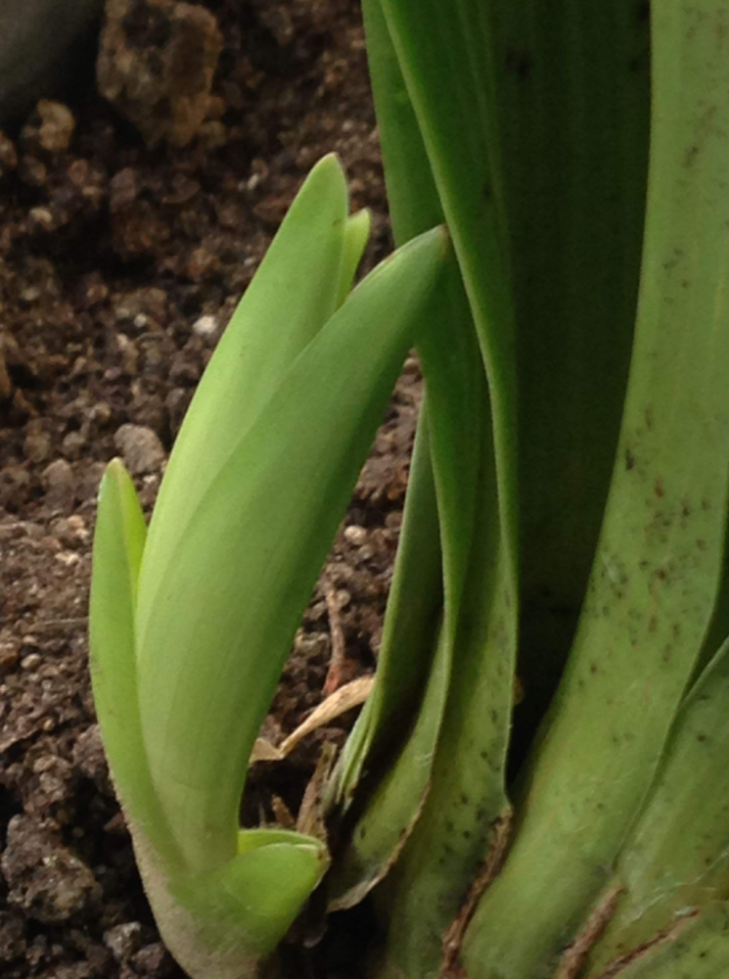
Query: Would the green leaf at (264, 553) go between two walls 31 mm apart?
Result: yep
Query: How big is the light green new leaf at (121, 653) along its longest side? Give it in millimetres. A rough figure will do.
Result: ~47 mm
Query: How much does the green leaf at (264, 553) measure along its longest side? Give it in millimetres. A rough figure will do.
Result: ~69 mm
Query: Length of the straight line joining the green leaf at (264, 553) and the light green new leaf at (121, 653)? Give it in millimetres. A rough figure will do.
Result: ~28 mm
